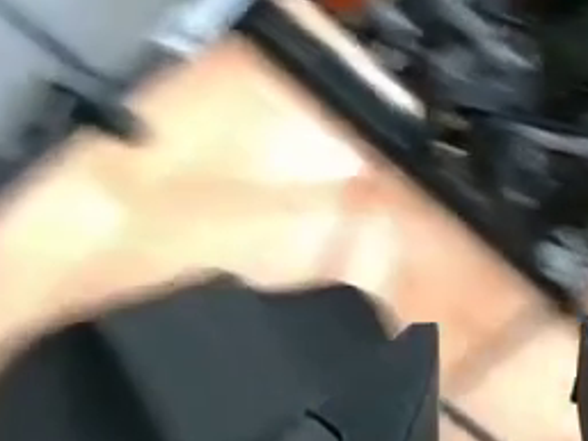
Prompt: Measure point <344, 154> to point <472, 124>, straight line. (in cm)
Response: About 23.1 cm.

Prompt: What's the range from the camera to point <353, 211> (cm)?
Response: About 59.5 cm.

Prompt: Estimate the camera's range to point <211, 108>. (in cm)
Response: About 56.3 cm.

Prompt: Is point <303, 206> more in the foreground than point <472, 124>? Answer yes or no.
Response: No.

Prompt: For this image, determine the depth of point <573, 298>. (in cm)
Response: About 72.4 cm.

Prompt: how far away is point <344, 154> from the camera in this shot
(in cm)
Response: About 64.4 cm.

